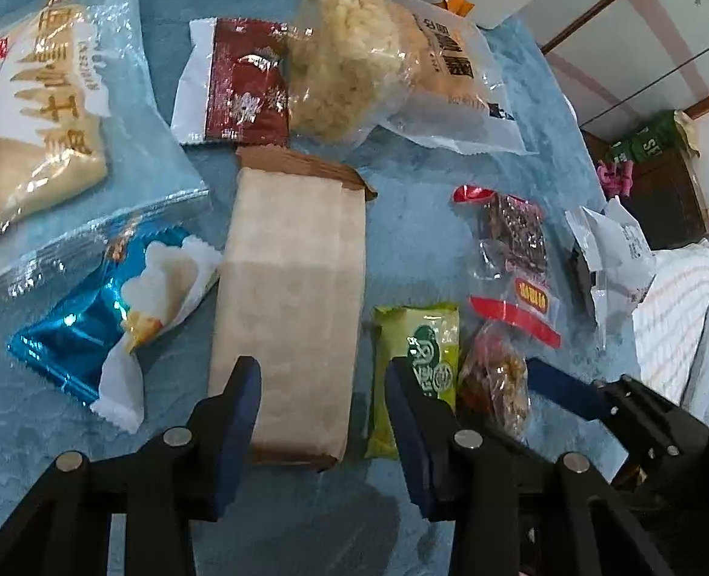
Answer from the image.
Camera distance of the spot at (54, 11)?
83 mm or so.
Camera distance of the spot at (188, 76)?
132 mm or so.
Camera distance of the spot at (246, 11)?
159 mm or so.
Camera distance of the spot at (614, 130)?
1716 mm or so.
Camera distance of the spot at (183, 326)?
122 mm or so.
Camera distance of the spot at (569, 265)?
229 mm or so.
